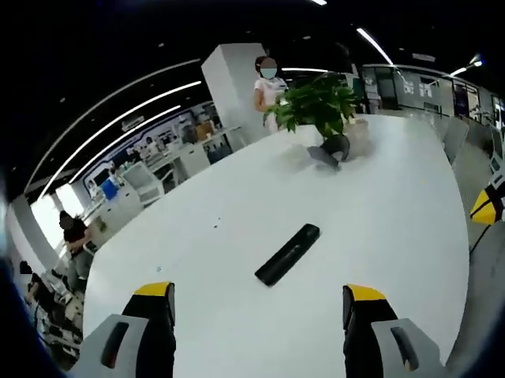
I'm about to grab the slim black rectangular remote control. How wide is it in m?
0.039 metres
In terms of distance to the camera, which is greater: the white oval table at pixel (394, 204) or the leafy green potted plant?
The leafy green potted plant
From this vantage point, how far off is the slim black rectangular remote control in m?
0.293 metres
